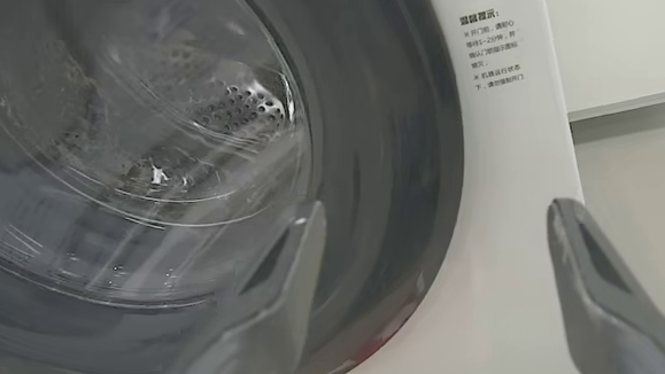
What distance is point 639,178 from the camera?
92.6 cm

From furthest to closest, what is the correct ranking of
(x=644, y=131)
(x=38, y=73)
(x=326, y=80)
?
(x=644, y=131) → (x=38, y=73) → (x=326, y=80)

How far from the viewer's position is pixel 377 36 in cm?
33.4

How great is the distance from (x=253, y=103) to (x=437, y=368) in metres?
0.265

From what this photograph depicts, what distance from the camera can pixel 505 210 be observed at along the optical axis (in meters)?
0.386

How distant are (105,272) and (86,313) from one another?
0.037m

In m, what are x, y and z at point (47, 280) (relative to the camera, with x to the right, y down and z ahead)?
(-0.228, 0.077, 0.515)

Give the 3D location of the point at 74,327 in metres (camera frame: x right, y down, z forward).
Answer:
(-0.209, 0.117, 0.516)

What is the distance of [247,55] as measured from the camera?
418 millimetres

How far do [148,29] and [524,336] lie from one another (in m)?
0.365

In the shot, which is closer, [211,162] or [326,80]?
[326,80]

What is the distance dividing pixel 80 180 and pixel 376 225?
257 millimetres

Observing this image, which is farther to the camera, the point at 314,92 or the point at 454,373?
the point at 454,373

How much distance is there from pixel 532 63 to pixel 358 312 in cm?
21.9

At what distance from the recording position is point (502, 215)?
0.387 m

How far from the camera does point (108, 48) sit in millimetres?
445

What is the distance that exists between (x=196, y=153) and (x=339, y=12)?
194 mm

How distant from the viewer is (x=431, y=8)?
12.68 inches

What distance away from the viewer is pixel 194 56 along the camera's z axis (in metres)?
0.431

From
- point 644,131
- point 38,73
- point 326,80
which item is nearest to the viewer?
point 326,80

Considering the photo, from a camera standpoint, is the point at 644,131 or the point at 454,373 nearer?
the point at 454,373

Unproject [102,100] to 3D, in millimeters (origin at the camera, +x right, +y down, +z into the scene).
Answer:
(-168, -65, 470)

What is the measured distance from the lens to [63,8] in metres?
0.427
